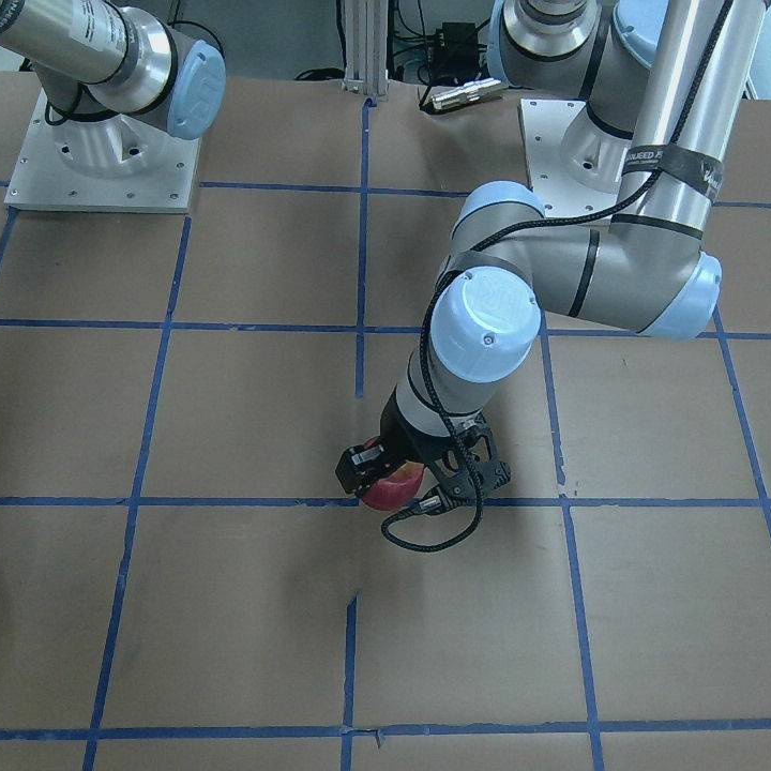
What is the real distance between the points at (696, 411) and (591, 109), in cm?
44.1
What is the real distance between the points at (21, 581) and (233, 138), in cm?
69.8
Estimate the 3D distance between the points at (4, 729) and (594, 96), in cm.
99.5
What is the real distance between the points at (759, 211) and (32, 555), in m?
1.067
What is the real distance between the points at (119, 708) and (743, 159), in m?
1.129
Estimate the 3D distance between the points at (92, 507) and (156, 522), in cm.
7.5
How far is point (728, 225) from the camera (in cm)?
109.3
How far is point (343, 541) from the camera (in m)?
0.832
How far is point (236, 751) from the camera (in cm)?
71.9
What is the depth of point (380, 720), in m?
0.741
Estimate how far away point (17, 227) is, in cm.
103.3
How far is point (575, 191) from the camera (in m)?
1.094
